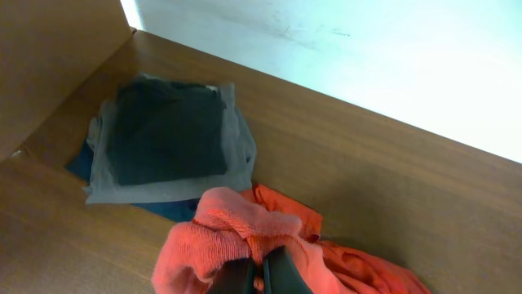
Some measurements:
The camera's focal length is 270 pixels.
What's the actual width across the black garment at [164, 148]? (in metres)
0.176 m wide.
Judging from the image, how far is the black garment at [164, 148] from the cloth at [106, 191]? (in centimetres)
10.9 cm
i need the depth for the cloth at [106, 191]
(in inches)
It's roughly 16.1 in from the lens.
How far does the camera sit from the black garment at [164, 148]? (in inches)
The black garment at [164, 148] sits about 17.1 in away.
